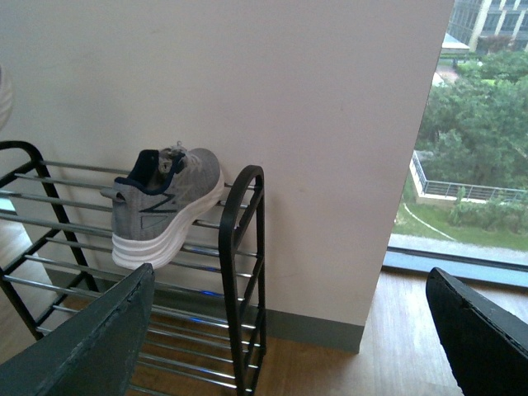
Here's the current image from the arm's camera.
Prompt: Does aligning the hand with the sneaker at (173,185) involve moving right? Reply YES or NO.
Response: NO

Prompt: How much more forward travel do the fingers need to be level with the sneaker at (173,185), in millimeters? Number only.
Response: 302

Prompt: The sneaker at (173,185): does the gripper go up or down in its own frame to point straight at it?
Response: down

